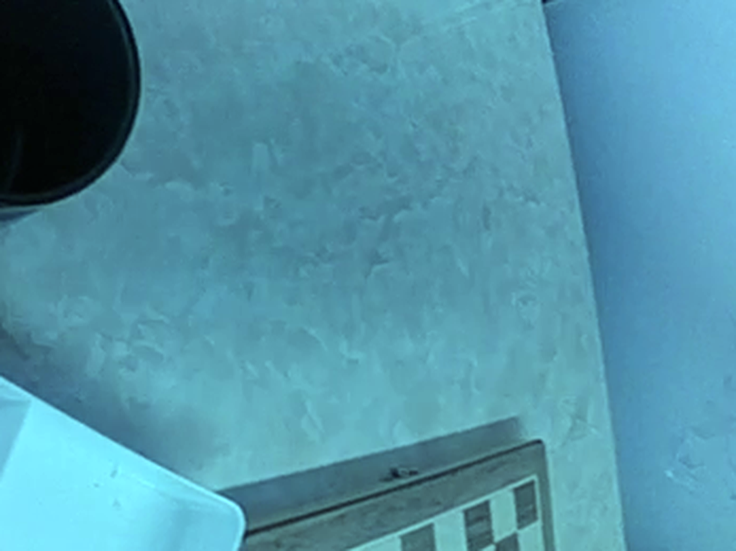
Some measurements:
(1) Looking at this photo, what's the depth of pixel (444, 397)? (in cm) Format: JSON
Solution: {"result_cm": 47.7}
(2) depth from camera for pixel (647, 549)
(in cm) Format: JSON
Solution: {"result_cm": 73.6}
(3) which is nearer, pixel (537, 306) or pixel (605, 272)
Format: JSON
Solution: {"result": "pixel (537, 306)"}
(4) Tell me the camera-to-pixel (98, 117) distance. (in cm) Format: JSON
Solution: {"result_cm": 23.3}
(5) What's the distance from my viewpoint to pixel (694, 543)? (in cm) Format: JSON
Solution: {"result_cm": 70.2}
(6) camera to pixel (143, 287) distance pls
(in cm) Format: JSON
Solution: {"result_cm": 31.8}
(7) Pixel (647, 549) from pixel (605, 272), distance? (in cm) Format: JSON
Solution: {"result_cm": 30.7}
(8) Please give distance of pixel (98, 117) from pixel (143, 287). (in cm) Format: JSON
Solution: {"result_cm": 10.3}
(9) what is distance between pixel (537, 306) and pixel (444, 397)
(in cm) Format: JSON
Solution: {"result_cm": 15.2}
